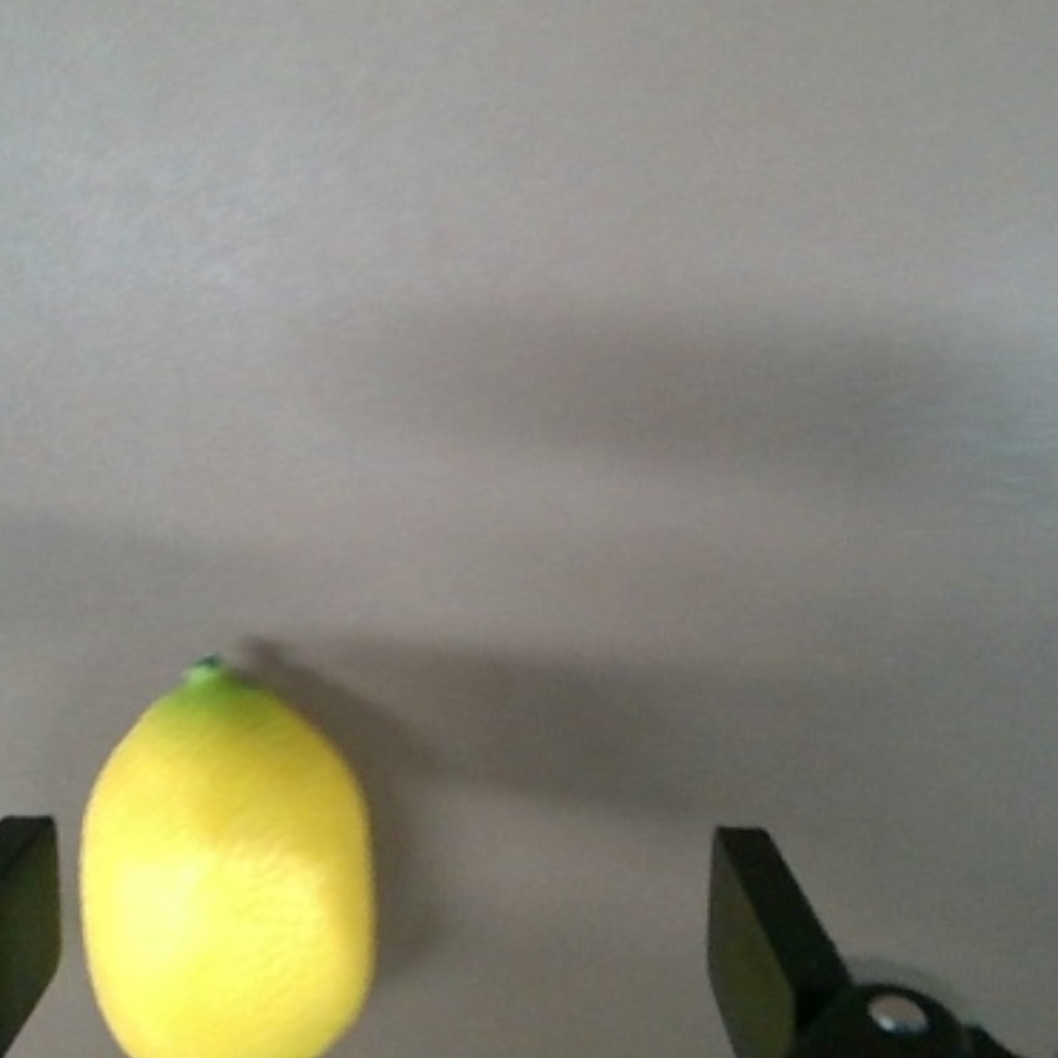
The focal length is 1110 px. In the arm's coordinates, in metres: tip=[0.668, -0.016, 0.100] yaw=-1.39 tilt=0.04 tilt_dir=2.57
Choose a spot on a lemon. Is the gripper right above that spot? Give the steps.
Lemon: pixel (226, 888)
Where the gripper would land: (424, 672)
Offset right in the image ≈ -0.036 m
Offset up in the image ≈ -0.026 m
Image right, in the arm's axes = (cos(yaw), sin(yaw)) = (cos(-1.39), sin(-1.39)) = (0.180, -0.984)
Image up, in the arm's axes = (-sin(yaw), cos(yaw)) = (0.984, 0.180)
Move = offset right × image right + offset up × image up = -0.036 × (0.180, -0.984) + (-0.026) × (0.984, 0.180) = (-0.032, 0.031) m
Goal = tip + move = (0.668, -0.016) + (-0.032, 0.031) = (0.636, 0.015) m
Length of the move = √((-0.032)² + 0.031²) = 0.045 m
Lined up (within 0.02 m)? 0.045 ≥ 0.02, so no
